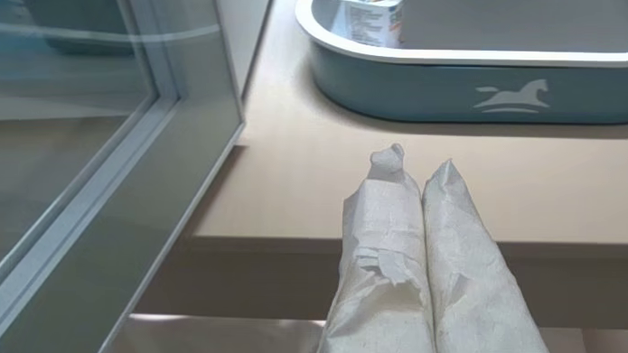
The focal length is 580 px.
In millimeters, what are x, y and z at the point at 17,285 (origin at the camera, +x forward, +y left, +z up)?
(272, 133, -50)

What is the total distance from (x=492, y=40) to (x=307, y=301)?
321mm

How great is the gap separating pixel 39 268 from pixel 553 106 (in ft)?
1.198

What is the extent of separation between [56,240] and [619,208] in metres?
0.342

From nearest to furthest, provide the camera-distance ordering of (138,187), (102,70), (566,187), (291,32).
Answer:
(138,187) → (566,187) → (102,70) → (291,32)

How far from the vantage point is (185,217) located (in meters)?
0.390

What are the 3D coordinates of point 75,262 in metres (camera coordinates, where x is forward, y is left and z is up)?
(0.294, 0.116, -0.042)

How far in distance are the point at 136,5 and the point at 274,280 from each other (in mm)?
199

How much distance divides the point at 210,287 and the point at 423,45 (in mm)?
308

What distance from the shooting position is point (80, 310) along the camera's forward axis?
0.962 ft

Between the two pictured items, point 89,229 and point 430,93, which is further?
point 430,93

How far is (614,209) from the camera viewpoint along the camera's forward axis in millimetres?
378

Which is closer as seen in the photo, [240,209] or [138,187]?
[138,187]

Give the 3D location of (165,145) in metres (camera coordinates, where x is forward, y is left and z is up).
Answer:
(0.379, 0.092, 0.018)

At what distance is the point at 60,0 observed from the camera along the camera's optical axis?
0.475 metres

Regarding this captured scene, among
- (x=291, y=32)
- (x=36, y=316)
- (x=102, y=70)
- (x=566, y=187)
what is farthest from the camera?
(x=291, y=32)

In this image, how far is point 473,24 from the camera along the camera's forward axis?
0.597m

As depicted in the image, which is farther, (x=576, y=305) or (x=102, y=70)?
(x=102, y=70)

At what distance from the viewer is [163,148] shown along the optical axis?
14.84 inches

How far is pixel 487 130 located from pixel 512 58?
2.33 inches

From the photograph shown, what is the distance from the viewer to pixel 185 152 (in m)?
0.398

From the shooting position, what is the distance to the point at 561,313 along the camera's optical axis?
16.15 inches

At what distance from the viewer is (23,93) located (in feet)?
1.568
